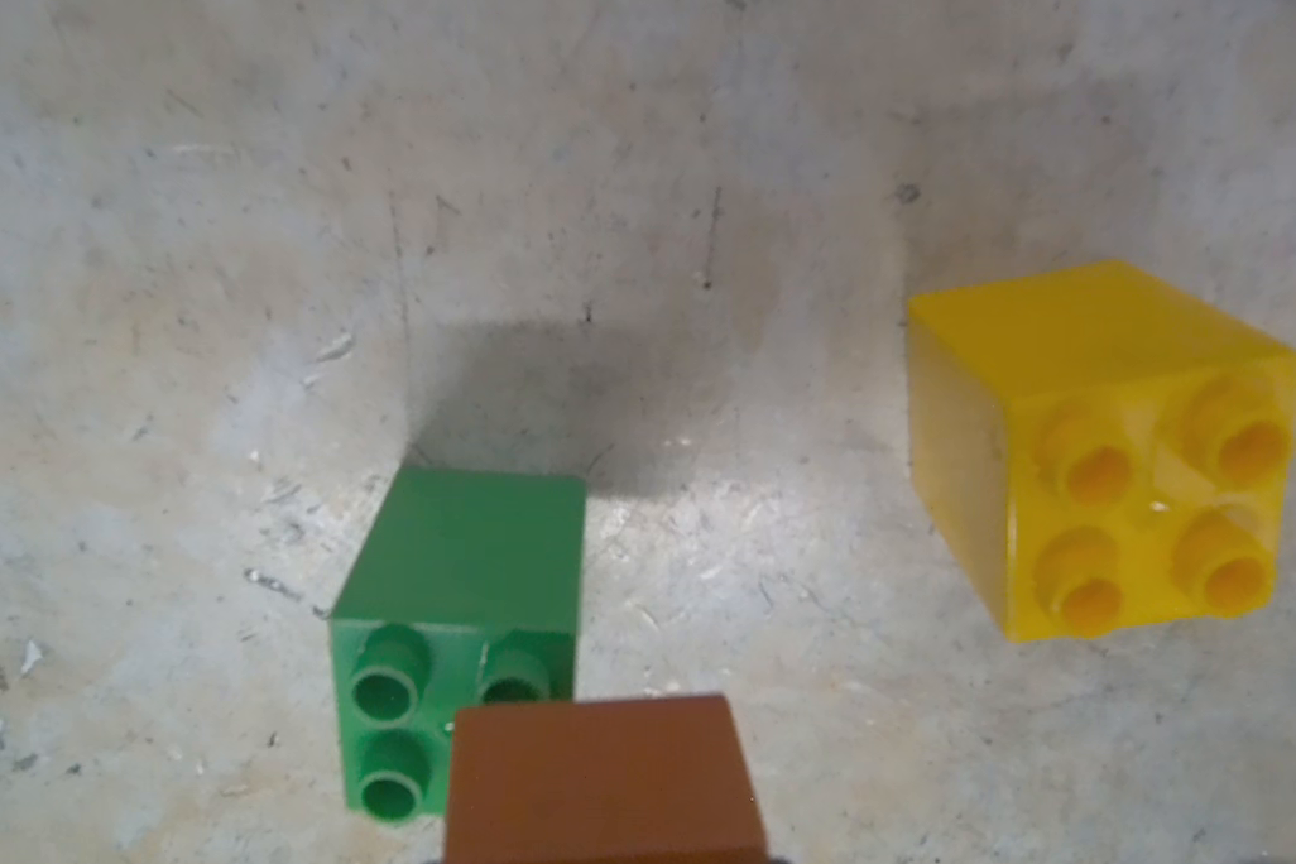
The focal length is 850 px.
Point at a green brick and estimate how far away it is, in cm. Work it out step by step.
Pixel: (462, 596)
Opposite edges: (331, 639), (574, 656)
Apparent size = sqrt((574 - 331)^2 + (656 - 639)^2) = 244 px
True size: about 3.1 cm
Distance from the camera = focal length * true size / apparent size = 850 * 3.1 / 244 = 10.8 cm
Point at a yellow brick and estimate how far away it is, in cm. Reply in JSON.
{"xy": [1102, 407], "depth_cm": 9.6}
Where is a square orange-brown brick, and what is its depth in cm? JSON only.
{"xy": [605, 849], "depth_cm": 8.0}
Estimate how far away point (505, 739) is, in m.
0.091
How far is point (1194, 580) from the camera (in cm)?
9.9
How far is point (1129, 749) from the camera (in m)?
0.164
